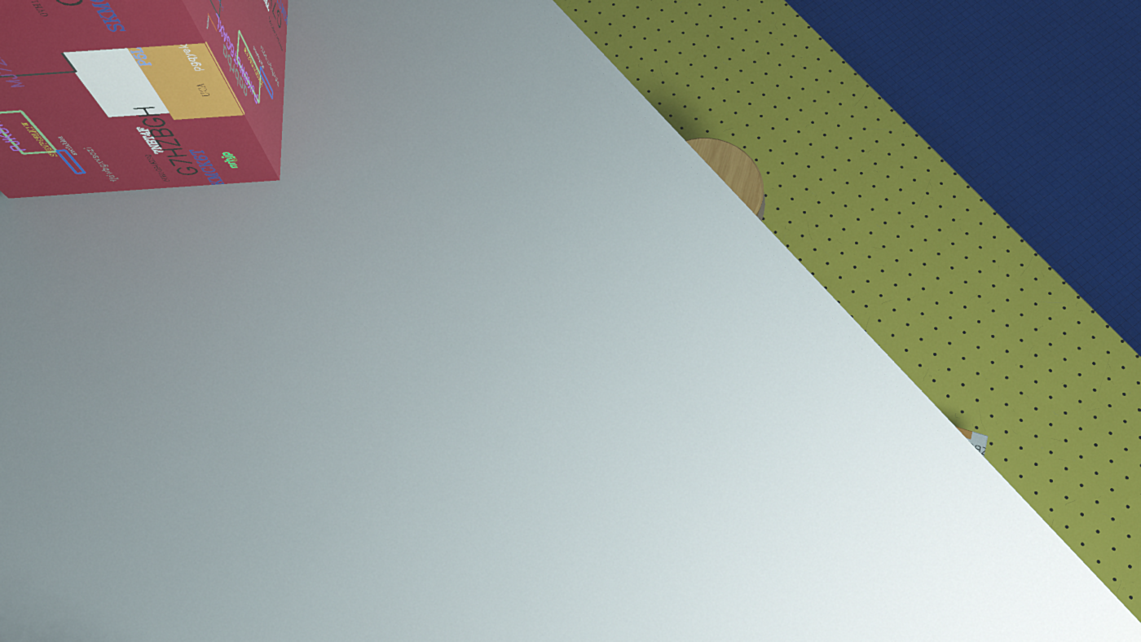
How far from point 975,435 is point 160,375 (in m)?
0.613

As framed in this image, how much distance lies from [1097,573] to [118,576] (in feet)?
2.399

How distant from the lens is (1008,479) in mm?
809

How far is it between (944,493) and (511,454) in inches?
4.08

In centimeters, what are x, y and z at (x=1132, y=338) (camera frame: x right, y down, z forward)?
(77.8, 2.4, 148.7)

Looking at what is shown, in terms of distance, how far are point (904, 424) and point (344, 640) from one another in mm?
142

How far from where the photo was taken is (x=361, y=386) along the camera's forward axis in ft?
0.882

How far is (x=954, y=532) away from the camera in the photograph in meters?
0.252

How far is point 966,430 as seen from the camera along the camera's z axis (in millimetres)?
747

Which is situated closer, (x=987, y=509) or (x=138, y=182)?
(x=987, y=509)

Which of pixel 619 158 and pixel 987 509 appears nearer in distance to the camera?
pixel 987 509

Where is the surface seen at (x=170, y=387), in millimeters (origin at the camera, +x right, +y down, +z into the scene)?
(-100, 17, 270)

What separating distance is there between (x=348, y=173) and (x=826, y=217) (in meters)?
0.666

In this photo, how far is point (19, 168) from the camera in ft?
0.910

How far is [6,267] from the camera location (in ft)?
0.931

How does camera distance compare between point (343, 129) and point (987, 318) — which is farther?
point (987, 318)

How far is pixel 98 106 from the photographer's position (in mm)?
255

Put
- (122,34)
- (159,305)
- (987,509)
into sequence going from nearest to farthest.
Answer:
(122,34)
(987,509)
(159,305)

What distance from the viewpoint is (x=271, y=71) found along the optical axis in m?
0.290

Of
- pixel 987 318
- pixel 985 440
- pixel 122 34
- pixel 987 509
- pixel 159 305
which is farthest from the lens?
pixel 987 318

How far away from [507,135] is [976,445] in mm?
554

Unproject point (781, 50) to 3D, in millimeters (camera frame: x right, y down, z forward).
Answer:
(189, -242, 962)

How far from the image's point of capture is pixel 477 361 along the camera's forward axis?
0.271 m
